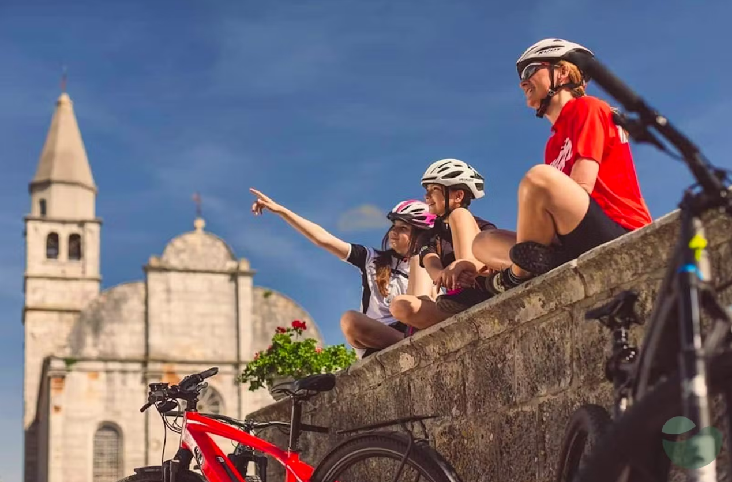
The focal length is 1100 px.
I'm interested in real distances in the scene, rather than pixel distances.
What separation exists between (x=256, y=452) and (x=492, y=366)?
0.93 meters

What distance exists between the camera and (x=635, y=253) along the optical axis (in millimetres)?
3191

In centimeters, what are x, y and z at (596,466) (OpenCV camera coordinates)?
(44, 43, 209)

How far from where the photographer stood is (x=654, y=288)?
317cm

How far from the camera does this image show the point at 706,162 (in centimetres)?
213

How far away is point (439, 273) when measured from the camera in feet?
14.8

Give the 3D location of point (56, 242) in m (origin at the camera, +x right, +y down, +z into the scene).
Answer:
(-9.90, 0.05, 35.09)

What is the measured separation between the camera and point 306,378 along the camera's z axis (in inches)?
152

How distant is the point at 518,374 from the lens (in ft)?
12.7

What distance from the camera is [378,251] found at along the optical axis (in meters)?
6.57

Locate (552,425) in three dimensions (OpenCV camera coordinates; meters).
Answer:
(0.62, 0.61, 3.64)

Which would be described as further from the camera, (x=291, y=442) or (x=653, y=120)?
(x=291, y=442)

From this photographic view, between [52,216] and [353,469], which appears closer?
[353,469]

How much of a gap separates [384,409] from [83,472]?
26.8 metres

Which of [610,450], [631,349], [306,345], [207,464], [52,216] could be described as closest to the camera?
[610,450]

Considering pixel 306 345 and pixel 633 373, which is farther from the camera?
pixel 306 345

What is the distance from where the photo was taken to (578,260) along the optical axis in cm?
340

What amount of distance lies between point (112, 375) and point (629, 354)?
30.1m

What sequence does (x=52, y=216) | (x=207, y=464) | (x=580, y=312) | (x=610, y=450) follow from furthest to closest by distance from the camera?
(x=52, y=216) → (x=207, y=464) → (x=580, y=312) → (x=610, y=450)

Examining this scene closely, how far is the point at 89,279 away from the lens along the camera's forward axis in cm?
3422

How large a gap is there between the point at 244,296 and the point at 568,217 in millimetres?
30533

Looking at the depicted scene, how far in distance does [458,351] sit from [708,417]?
2289 millimetres

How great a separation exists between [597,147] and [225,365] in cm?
2932
